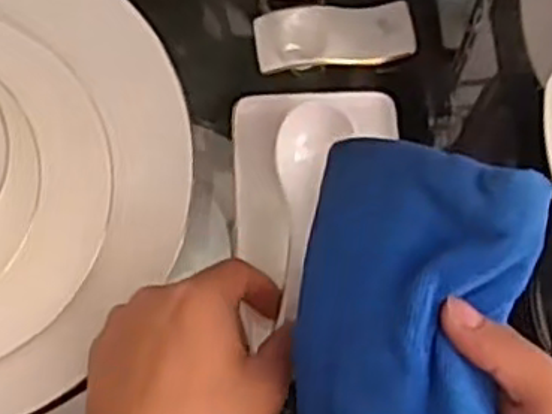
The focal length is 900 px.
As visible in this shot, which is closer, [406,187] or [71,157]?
[406,187]

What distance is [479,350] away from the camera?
13.22 inches

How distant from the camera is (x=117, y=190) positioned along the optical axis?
0.458 meters

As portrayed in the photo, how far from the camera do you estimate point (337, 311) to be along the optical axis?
0.367 meters

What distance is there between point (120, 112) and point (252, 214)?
3.40 inches

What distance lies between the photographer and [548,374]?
1.099 ft

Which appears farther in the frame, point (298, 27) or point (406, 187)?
point (298, 27)

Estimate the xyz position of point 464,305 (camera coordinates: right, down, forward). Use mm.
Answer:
(72, 38, 344)

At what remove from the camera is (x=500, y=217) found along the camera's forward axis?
33.7cm

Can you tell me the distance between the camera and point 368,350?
34.9cm

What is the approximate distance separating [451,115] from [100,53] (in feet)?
0.623

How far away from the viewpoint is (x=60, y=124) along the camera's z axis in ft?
1.493

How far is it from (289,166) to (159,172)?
0.222 feet

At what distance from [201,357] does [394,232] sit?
0.097m

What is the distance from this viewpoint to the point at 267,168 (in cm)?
46.5

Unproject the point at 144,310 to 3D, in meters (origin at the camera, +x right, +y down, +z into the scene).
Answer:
(-0.058, 0.046, 0.392)

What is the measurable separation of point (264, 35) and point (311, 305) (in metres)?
0.170

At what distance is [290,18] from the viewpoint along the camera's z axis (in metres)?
0.484

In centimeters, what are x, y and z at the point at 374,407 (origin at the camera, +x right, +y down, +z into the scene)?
(3.8, 7.7, 34.1)

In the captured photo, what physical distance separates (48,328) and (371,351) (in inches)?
6.85
